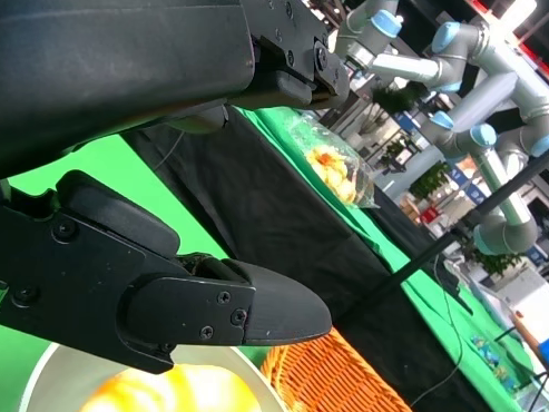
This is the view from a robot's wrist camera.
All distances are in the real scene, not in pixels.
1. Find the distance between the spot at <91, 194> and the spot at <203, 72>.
3.0 centimeters
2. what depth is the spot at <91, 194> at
7.7 centimeters
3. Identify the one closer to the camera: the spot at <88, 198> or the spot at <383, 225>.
the spot at <88, 198>
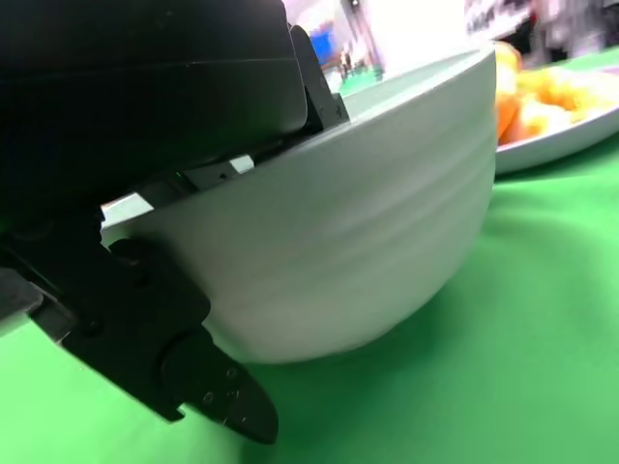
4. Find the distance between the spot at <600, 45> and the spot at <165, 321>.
273.1 centimeters
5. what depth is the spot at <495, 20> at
235.7 centimeters
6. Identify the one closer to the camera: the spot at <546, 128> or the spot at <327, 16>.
the spot at <546, 128>
